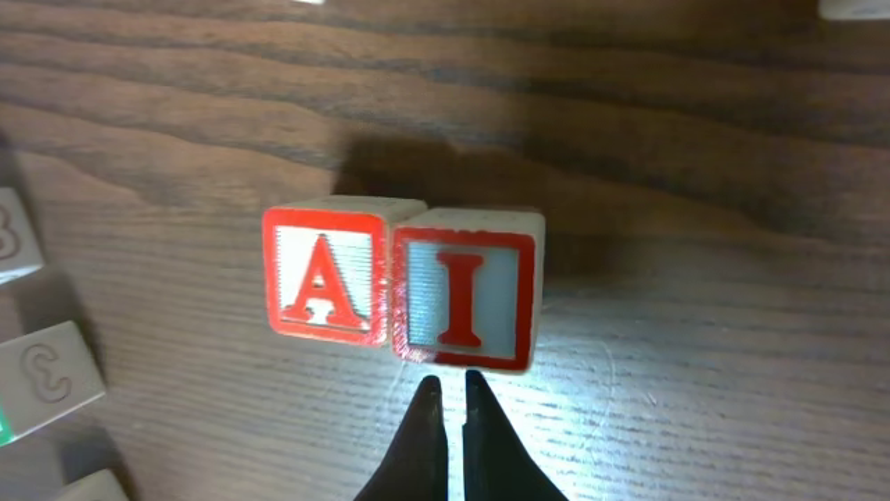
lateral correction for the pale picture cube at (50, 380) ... left
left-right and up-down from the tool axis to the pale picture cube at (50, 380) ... left: 13.1 cm / down: 3.2 cm
